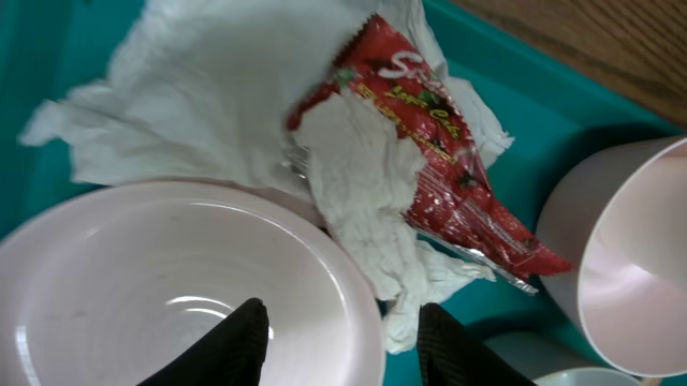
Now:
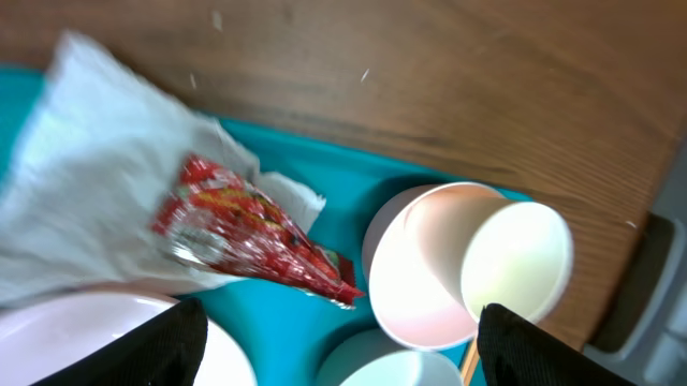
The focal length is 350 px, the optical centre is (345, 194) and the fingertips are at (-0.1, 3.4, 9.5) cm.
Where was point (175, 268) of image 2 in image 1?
[302, 185]
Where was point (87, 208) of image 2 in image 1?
[226, 80]
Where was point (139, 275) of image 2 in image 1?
[265, 182]
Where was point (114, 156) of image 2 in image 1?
[273, 17]
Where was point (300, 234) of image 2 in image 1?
[481, 170]
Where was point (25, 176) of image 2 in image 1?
[154, 24]
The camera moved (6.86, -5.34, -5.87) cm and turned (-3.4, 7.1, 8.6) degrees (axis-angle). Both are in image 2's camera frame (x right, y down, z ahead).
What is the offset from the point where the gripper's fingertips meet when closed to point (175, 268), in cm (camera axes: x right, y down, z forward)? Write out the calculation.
Same point in image 1: (302, 185)
Lens distortion: small
Corrected for the turn = (302, 185) rotated by (3.4, -7.1, -8.6) degrees = (255, 174)
Parallax in y = 174 - 268 = -94 px
Pixels from centre = 174 - 194 = -20 px
Depth = (focal length × move down - pixels from centre × move ahead) / parallax = (350 × (-5.34) - (-20) × (-5.87)) / (-94) = (-1869 - 117.4) / (-94) = -1986.4 / (-94) = 21.1 cm
Right of the camera ≈ -10.4 cm
Down from the camera ≈ 4.6 cm
From the fingertips = (right, down, depth) - fingertips = (-10.4, 4.6, 21.1) - (-0.1, 3.4, 9.5) = (-10.3, 1.2, 11.6) cm
Would the fingertips close on that exact spot? no
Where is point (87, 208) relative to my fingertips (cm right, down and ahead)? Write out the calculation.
Same point in image 1: (226, 80)
Lens distortion: small
Corrected for the turn = (226, 80) rotated by (3.4, -7.1, -8.6) degrees = (153, 74)
Parallax in y = 74 - 208 = -134 px
Pixels from centre = 74 - 194 = -120 px
Depth = (focal length × move down - pixels from centre × move ahead) / parallax = (350 × (-5.34) - (-120) × (-5.87)) / (-134) = (-1869 - 704.4) / (-134) = -2573.4 / (-134) = 19.2 cm
Right of the camera ≈ -14.3 cm
Down from the camera ≈ 0.8 cm
From the fingertips = (right, down, depth) - fingertips = (-14.3, 0.8, 19.2) - (-0.1, 3.4, 9.5) = (-14.2, -2.6, 9.7) cm
Would the fingertips close on that exact spot? no
